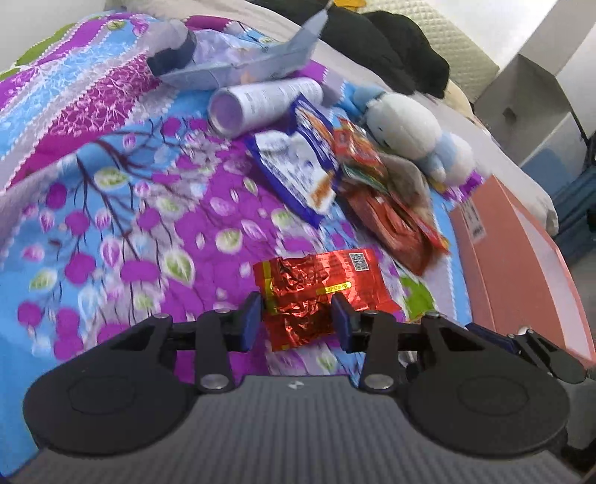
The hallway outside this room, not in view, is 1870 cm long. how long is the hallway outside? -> The hallway is 1870 cm long.
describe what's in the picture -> A gripper holds a shiny red packet over a colourful patterned bedspread, with other packets, a white canister, a plush toy and an orange-pink box nearby.
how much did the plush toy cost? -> Can't tell from the photo
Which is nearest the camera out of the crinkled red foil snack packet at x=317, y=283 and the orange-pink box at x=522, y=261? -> Of the crinkled red foil snack packet at x=317, y=283 and the orange-pink box at x=522, y=261, the camera is closer to the crinkled red foil snack packet.
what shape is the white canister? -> Cylindrical
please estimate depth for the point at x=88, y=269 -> The camera is separated from the point at x=88, y=269 by 14.2 centimetres.
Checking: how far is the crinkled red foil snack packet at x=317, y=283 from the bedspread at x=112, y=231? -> The 3D distance between the crinkled red foil snack packet at x=317, y=283 and the bedspread at x=112, y=231 comes to 14.3 centimetres.
